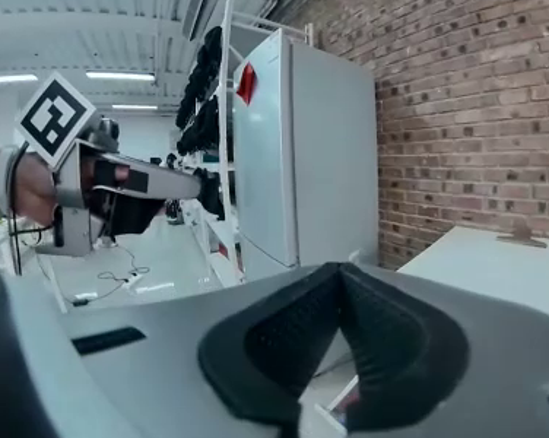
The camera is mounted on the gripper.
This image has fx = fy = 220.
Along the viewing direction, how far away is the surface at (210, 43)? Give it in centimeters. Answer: 97.7 centimeters
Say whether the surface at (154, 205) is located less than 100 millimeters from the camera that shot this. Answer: no
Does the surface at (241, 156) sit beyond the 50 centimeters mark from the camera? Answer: yes
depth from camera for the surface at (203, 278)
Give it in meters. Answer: 2.174 meters
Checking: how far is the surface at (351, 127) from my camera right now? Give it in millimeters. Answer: 830 millimeters
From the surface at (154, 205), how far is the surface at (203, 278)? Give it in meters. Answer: 2.064 meters
